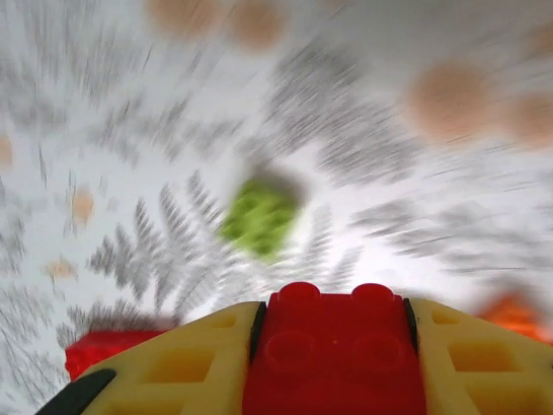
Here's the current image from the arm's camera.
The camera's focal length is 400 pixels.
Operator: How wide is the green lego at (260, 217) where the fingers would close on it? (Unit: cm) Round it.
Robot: 3 cm wide.
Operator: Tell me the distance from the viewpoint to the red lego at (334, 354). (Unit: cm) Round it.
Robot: 8 cm, roughly.
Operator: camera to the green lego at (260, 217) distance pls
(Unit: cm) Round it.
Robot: Roughly 19 cm.
